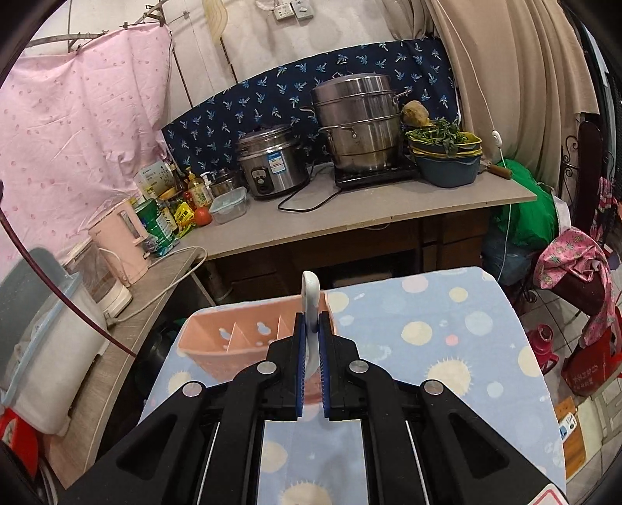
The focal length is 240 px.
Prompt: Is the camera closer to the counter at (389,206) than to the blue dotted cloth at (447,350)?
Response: nope

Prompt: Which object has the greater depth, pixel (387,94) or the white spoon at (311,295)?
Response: pixel (387,94)

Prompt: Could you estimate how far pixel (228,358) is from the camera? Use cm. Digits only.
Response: 22.7

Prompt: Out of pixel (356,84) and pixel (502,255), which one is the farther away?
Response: pixel (502,255)

